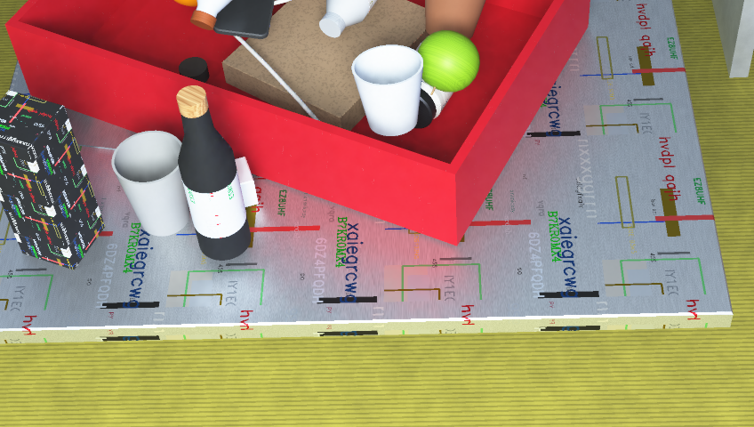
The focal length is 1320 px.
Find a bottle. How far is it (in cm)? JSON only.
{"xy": [211, 181], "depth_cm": 139.6}
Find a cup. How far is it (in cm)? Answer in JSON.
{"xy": [157, 197], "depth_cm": 146.2}
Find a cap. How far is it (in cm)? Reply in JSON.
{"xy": [195, 68], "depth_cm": 167.3}
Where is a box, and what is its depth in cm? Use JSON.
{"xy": [320, 57], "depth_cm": 164.5}
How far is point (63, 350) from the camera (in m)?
2.41
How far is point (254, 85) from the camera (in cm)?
164.1
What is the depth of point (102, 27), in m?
1.76
